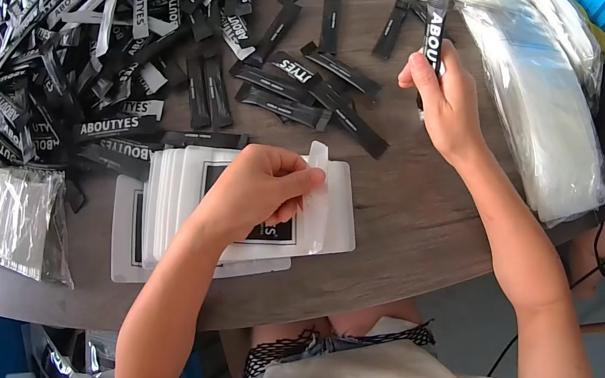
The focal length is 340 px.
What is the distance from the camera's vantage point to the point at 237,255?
337mm

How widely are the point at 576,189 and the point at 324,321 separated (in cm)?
41.7

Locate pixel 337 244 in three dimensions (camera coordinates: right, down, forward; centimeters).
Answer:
(3.5, 5.7, 33.8)

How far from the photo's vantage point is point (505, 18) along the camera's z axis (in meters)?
0.324

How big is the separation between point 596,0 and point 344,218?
587 millimetres

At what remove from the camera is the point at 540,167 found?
0.934 ft

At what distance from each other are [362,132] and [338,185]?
0.228 ft

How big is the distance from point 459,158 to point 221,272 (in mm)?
258

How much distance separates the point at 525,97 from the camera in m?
0.298

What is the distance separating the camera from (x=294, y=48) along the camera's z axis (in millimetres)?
413

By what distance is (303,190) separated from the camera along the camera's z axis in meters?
0.306

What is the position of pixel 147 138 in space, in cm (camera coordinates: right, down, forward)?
(-18.9, -5.5, 37.4)

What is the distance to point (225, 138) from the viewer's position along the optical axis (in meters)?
0.376

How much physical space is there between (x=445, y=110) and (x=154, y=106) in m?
0.337

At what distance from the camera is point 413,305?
538 mm

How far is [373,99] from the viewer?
393mm

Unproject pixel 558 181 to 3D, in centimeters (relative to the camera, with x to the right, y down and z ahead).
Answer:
(26.8, 0.0, 28.2)
